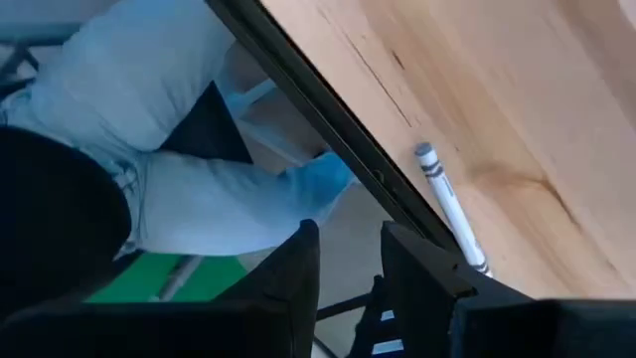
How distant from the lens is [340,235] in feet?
4.198

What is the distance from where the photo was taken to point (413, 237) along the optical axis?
0.091m

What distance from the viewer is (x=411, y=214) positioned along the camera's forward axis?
170 millimetres

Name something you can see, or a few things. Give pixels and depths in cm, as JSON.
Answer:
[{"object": "grey crayon", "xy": [451, 205], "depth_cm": 15.6}]

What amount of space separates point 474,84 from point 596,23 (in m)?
0.040

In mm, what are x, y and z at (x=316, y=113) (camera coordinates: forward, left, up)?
(162, 4, 33)

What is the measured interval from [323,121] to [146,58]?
505 millimetres

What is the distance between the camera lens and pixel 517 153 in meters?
0.135

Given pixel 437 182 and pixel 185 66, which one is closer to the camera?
pixel 437 182

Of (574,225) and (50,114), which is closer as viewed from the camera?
(574,225)

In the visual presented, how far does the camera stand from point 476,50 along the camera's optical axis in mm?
122

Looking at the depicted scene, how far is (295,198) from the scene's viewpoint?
0.661 meters

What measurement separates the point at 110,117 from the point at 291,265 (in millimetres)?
612

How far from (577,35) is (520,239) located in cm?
9.1

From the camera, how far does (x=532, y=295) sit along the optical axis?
169 millimetres

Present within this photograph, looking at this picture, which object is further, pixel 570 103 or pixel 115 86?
pixel 115 86

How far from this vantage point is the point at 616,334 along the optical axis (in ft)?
0.115

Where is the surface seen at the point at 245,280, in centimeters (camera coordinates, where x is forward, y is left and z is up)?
(6.5, 1.6, -2.1)
